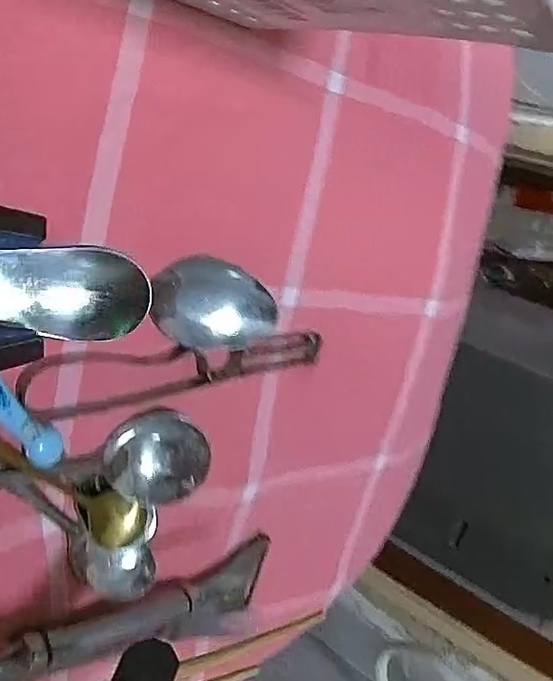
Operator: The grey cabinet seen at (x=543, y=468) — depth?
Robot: About 1.022m.
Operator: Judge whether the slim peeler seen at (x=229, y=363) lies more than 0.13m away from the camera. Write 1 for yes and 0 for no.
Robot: 1
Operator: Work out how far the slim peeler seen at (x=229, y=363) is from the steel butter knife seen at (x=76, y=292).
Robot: About 0.144m.
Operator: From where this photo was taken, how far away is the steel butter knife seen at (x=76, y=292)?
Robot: About 0.117m.
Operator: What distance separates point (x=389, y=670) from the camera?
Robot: About 0.813m.
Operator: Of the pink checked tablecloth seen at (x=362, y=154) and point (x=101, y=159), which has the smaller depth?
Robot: Point (x=101, y=159).
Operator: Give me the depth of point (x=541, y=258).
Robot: About 1.485m.
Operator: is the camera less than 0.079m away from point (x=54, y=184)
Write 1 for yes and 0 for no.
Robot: 0
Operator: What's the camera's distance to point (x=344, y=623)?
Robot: About 0.886m.
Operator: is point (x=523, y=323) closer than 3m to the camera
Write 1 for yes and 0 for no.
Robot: 1
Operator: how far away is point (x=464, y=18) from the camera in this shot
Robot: About 0.134m.
